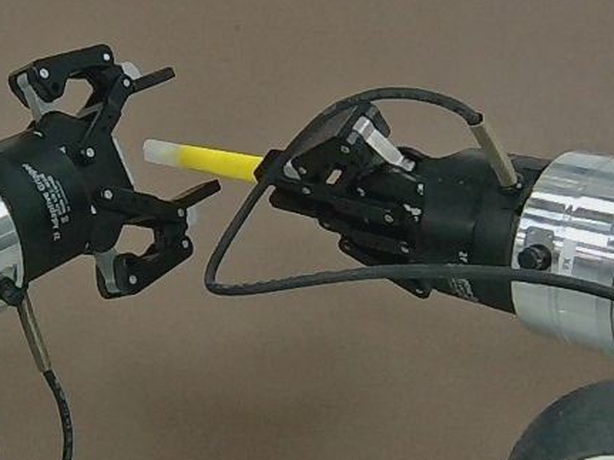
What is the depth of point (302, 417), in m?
0.855
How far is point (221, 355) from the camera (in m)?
0.863
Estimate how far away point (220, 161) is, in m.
0.608
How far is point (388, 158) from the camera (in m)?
0.487
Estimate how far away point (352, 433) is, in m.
0.854
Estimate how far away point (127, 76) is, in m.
0.589
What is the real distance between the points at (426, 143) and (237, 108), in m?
0.176
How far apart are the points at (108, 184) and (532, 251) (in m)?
0.250
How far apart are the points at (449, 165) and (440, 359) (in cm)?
42.3
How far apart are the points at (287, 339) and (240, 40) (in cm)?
27.8
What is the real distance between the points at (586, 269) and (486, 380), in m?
0.477
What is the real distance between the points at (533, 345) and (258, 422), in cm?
25.4
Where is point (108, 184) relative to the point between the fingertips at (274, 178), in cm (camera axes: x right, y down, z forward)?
-9.6, 0.4, -2.3
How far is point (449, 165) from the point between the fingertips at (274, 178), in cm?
14.0
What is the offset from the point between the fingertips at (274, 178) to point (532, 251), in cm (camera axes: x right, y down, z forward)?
10.3, 3.6, -17.1
